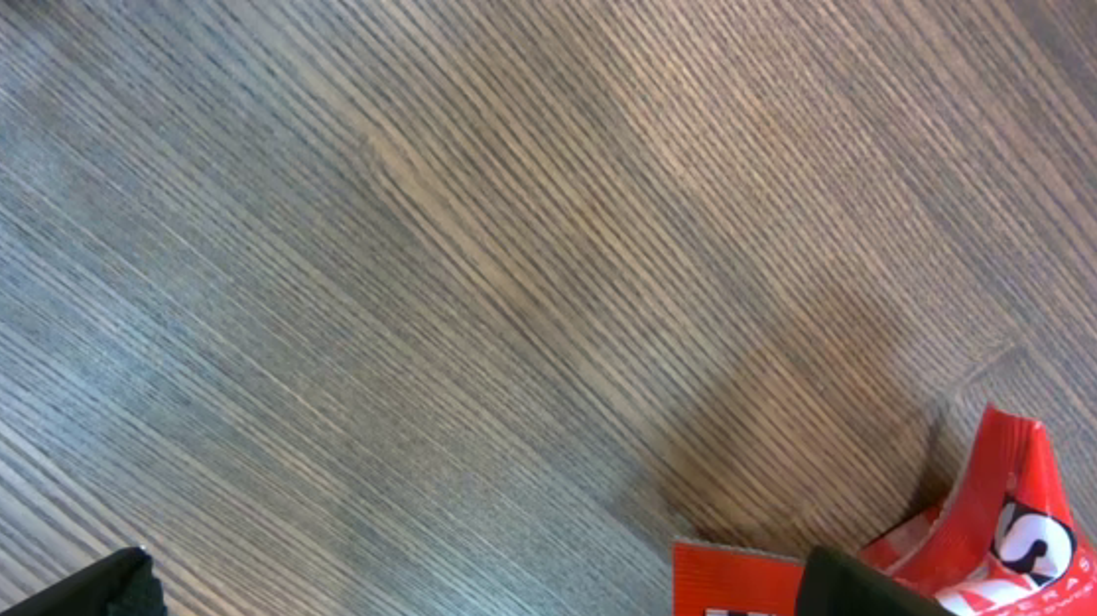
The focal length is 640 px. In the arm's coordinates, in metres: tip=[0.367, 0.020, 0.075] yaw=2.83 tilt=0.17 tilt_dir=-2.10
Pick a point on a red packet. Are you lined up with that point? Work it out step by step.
Red packet: at (993, 552)
Spot straight below the gripper: (465, 386)
Error right in the image ≈ 0.128 m
Error up in the image ≈ -0.028 m
Image right, in the arm's axes = (cos(yaw), sin(yaw)) = (cos(2.83), sin(2.83)) = (-0.952, 0.307)
Image up, in the arm's axes = (-sin(yaw), cos(yaw)) = (-0.307, -0.952)
Move = error right × image right + error up × image up = 0.128 × (-0.952, 0.307) + (-0.028) × (-0.307, -0.952) = (-0.113, 0.066) m
Goal = tip + move = (0.367, 0.020) + (-0.113, 0.066) = (0.254, 0.086) m
Distance to move = √((-0.113)² + 0.066²) = 0.131 m
Lined up (within 0.02 m)? 0.131 ≥ 0.02, so no
